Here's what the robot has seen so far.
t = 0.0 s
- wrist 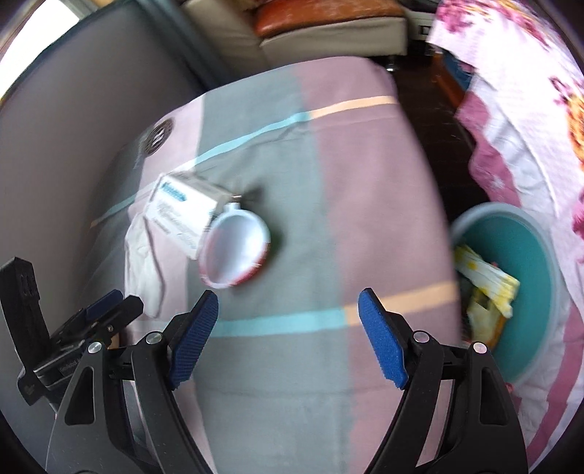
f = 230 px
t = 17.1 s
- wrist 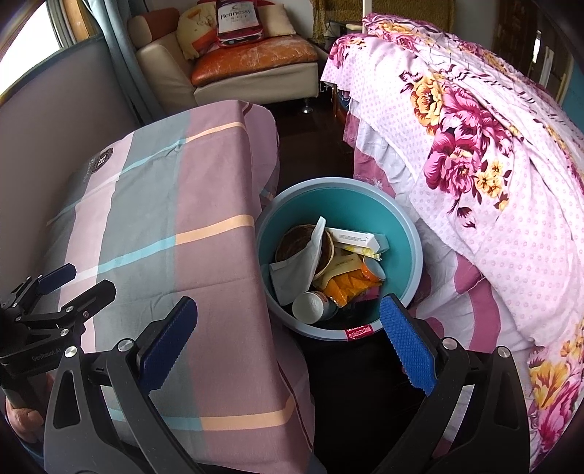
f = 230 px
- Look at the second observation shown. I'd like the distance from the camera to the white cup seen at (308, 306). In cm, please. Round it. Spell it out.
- twenty-eight centimetres
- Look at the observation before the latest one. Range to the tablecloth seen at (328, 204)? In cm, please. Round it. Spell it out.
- nineteen centimetres
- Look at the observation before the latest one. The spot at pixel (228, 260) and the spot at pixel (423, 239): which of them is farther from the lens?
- the spot at pixel (228, 260)
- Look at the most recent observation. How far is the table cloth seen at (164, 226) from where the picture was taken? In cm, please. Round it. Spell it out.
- twenty-six centimetres
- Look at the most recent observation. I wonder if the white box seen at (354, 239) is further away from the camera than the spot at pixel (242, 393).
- yes
